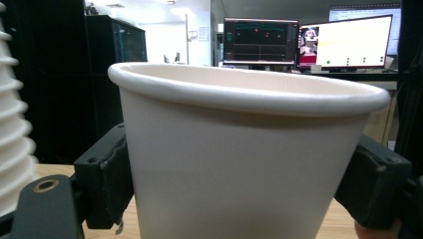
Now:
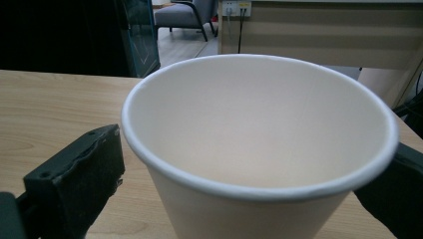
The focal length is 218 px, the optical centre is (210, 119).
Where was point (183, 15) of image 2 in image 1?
hidden
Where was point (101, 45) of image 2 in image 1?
[104, 127]
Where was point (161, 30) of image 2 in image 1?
hidden
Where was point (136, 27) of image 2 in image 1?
hidden
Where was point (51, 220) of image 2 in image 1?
on the gripper
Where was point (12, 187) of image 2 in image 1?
out of view
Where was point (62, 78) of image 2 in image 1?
hidden
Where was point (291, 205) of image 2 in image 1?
on the gripper
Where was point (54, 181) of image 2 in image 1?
on the gripper
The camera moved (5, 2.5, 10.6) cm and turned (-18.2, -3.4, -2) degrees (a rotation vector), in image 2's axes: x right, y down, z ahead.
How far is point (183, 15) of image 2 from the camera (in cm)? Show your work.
Match in image 1: hidden, so can't triangulate
Estimated depth ≈ 299.5 cm
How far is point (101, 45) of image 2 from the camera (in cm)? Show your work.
Match in image 1: (104, 127)
Lens distortion: small
Without the rotation = (104, 127) rotated by (18.2, 3.4, 2) degrees = (117, 53)
Disparity in x = 117 - 101 = 16 px
Pixels from centre = 117 - 210 = -93 px
Depth = (focal length × move right - pixels from centre × move ahead) / disparity = (218 × 5 - (-93) × 10.6) / 16 = (1090 - (-985.8)) / 16 = 2075.8 / 16 = 129.7 cm
